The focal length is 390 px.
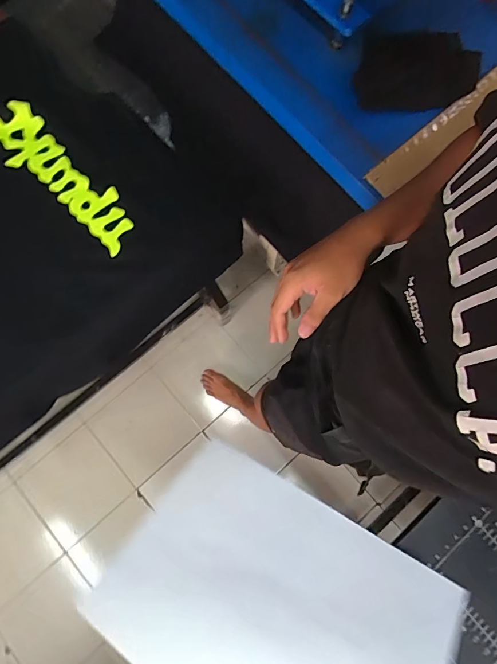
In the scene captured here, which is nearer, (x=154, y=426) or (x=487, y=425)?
(x=487, y=425)

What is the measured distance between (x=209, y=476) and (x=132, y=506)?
967 mm

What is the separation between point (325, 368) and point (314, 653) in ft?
1.167

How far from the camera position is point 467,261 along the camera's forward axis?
0.278 meters

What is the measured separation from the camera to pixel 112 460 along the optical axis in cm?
146.0

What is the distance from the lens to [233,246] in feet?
2.432

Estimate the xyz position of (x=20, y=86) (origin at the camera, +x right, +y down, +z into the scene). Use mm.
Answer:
(-404, -434, 690)

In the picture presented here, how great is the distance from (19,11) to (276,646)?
114.9 centimetres

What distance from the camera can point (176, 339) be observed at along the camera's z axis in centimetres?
153.9

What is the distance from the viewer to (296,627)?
503 millimetres

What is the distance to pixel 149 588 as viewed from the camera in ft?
1.680

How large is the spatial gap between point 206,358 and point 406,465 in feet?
4.056

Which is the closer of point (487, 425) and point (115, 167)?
point (487, 425)

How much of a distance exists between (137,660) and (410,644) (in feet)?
1.106

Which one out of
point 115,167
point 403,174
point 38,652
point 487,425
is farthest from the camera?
point 38,652

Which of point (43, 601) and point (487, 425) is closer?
point (487, 425)

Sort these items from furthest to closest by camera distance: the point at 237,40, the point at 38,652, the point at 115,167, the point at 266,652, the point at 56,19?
the point at 38,652, the point at 56,19, the point at 115,167, the point at 237,40, the point at 266,652

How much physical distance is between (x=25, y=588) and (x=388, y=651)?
54.33 inches

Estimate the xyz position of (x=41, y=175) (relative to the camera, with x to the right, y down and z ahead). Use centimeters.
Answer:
(-36.5, -27.6, 68.7)

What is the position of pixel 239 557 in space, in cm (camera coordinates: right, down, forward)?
(-1.3, 31.9, 55.4)

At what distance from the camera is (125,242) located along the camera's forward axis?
0.661m

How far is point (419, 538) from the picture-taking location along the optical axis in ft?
1.939

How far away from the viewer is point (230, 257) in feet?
2.450
